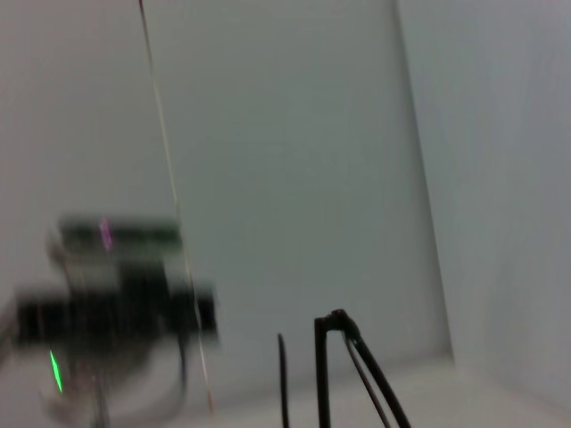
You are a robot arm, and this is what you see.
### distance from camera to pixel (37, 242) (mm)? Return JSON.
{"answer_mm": 697}

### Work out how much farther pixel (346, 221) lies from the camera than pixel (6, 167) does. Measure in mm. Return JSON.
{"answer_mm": 167}

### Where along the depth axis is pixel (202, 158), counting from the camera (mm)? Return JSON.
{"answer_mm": 763}

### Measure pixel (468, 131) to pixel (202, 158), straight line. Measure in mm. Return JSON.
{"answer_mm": 361}

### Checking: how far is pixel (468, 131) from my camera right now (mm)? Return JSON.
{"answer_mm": 706}

